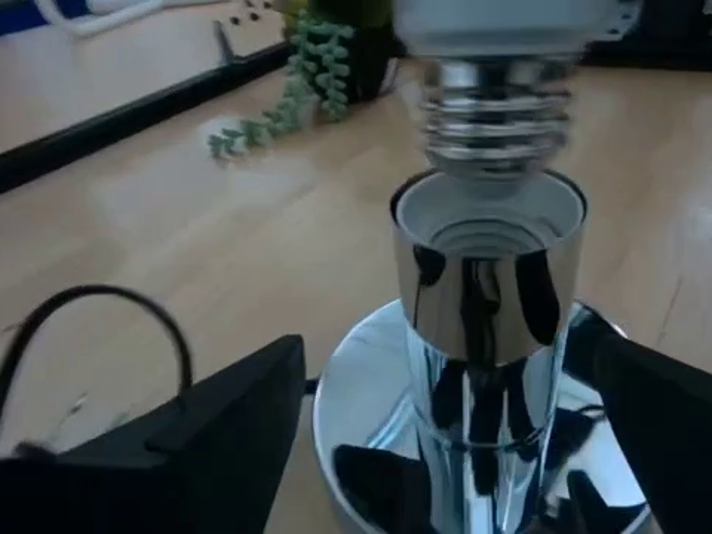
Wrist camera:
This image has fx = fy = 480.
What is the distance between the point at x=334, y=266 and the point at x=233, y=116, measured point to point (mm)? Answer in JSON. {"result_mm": 250}
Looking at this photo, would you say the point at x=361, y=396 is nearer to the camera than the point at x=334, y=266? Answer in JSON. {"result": true}
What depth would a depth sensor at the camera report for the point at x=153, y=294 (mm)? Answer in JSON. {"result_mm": 229}
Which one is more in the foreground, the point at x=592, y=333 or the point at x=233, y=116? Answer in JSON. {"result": "point at x=592, y=333"}
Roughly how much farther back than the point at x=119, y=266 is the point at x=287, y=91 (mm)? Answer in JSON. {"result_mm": 112}
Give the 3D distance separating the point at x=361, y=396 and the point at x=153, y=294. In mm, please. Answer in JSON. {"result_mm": 131}
